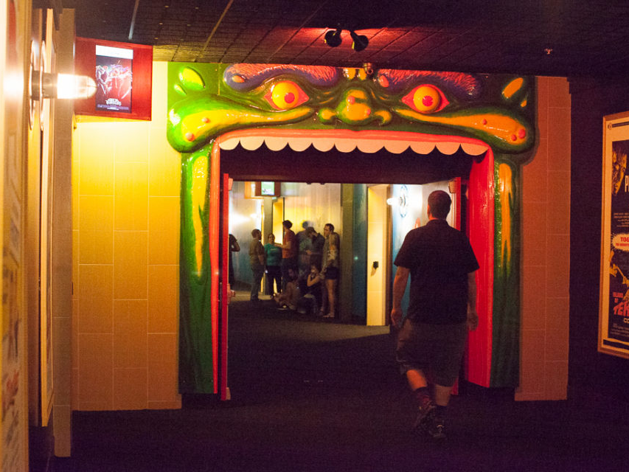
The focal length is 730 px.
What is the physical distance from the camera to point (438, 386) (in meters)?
5.07

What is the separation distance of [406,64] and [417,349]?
2.54 m

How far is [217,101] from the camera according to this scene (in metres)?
5.98

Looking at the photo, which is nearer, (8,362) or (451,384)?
(8,362)

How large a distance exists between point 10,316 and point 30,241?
0.87 metres

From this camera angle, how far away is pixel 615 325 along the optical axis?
607cm

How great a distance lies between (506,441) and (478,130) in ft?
8.80

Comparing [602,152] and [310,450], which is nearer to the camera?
[310,450]

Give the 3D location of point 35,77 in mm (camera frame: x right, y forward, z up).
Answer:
(-1136, 2964, 645)

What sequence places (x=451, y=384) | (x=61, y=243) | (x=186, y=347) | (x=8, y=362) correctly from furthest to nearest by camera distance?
(x=186, y=347)
(x=451, y=384)
(x=61, y=243)
(x=8, y=362)

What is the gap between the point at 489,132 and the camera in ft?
21.1

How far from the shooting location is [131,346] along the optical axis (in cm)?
596

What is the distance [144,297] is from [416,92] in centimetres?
288

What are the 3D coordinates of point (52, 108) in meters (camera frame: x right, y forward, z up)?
(-1.45, 4.03, 0.71)

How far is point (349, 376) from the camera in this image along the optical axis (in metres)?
7.45

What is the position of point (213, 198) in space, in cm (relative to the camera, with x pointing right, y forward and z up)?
(-84, 606, 31)

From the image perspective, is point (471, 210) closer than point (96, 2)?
No

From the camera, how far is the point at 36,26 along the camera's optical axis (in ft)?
9.75

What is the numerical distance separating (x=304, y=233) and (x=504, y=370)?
779 centimetres

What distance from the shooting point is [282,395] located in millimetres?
6509

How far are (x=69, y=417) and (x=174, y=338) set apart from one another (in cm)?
168

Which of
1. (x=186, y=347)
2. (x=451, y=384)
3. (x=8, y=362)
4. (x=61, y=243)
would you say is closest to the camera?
(x=8, y=362)

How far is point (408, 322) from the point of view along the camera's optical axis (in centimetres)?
509
